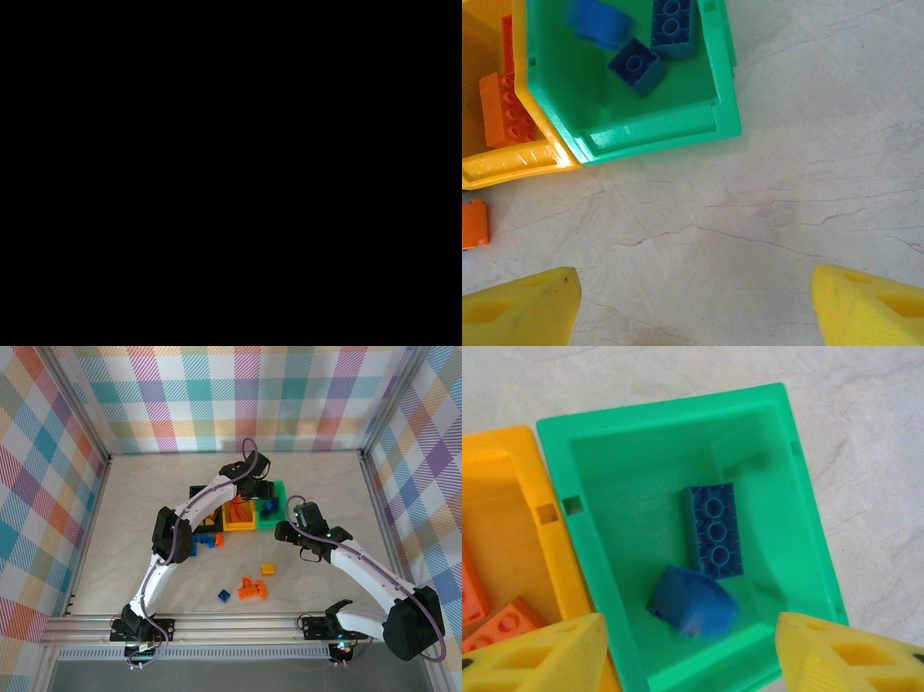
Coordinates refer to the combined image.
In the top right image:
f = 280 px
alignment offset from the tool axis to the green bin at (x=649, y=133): Left 1.1 inches, up 0.5 inches
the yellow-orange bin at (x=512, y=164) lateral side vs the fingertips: Left
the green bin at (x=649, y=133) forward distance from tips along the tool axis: 4.5 inches
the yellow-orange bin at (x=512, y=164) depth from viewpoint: 8.6 inches
